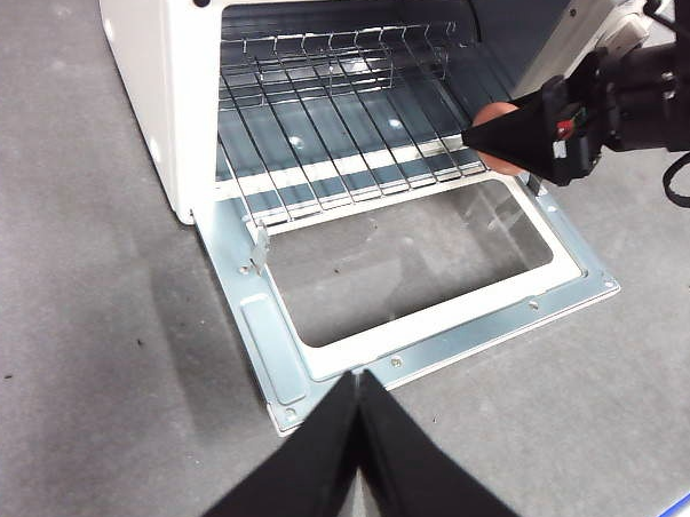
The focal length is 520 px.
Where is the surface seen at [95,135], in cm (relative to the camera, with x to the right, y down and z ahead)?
(-19.7, -9.7, 41.9)

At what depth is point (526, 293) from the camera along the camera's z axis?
0.406m

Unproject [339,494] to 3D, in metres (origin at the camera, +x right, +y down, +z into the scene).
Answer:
(-0.001, 0.041, 0.091)

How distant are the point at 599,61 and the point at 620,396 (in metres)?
0.254

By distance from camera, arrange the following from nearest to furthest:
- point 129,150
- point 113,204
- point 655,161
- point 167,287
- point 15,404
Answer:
point 15,404 → point 167,287 → point 113,204 → point 129,150 → point 655,161

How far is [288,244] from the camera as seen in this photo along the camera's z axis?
0.408m

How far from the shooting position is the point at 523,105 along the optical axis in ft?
1.251

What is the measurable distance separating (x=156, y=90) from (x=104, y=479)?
0.221m

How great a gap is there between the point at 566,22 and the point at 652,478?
343 millimetres

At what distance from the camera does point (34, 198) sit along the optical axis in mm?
379

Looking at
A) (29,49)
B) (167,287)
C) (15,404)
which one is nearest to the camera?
(15,404)

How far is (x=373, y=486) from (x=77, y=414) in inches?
10.96

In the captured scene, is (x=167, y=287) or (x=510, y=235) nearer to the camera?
(x=167, y=287)

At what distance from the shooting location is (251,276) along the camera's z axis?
1.160 ft

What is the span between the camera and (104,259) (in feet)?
1.204

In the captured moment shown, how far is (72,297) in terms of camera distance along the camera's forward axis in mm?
348

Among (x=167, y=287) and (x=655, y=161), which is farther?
(x=655, y=161)

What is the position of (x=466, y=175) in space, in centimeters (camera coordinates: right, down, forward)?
(10.9, -7.5, 46.4)

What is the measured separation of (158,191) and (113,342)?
0.411ft

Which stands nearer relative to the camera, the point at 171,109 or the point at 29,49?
the point at 171,109

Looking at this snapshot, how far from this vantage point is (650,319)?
45.7 centimetres

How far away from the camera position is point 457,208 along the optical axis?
470 millimetres

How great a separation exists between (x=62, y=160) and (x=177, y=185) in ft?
0.437
